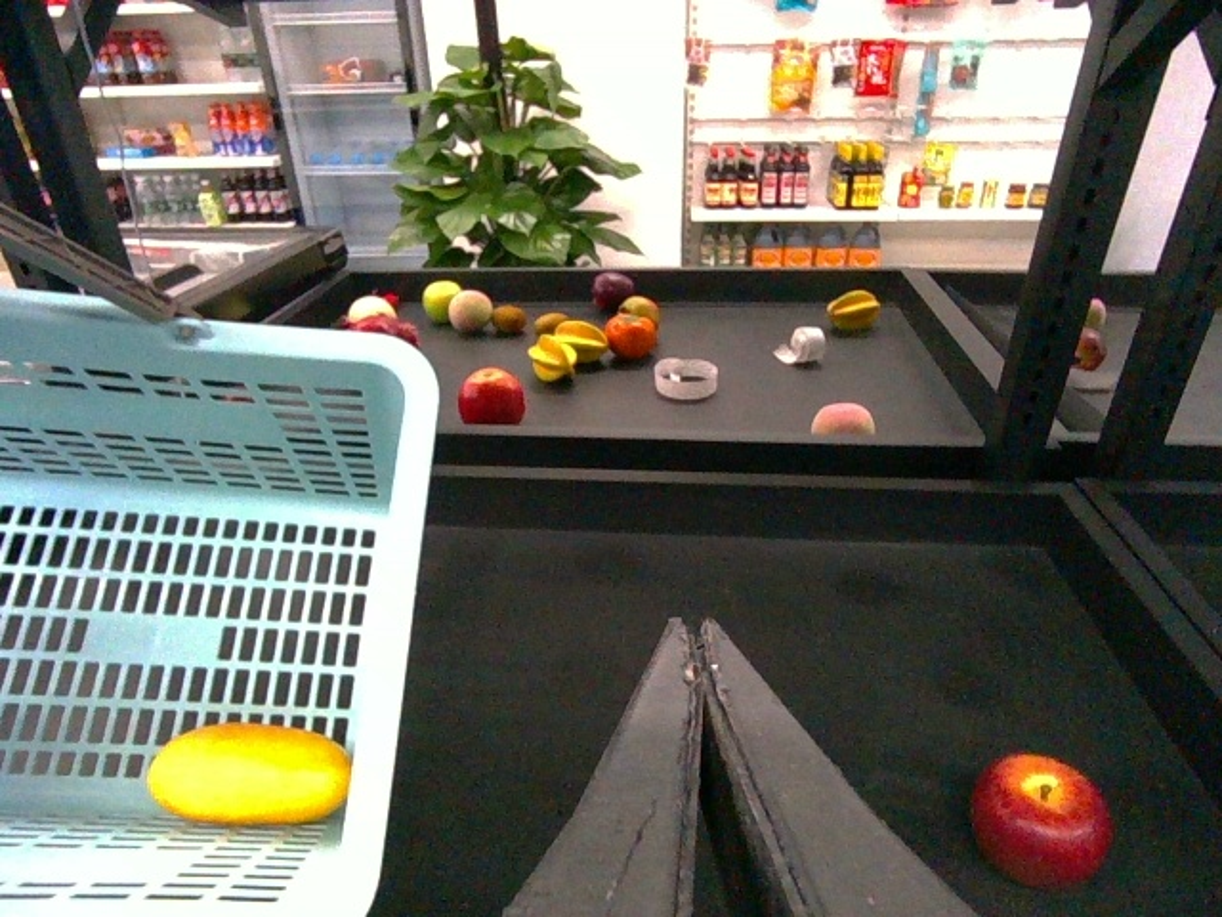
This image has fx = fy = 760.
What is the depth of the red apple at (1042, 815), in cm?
51.3
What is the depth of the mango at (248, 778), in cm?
42.1
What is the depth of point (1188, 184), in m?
0.72
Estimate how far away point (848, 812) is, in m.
0.07
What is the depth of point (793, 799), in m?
0.07
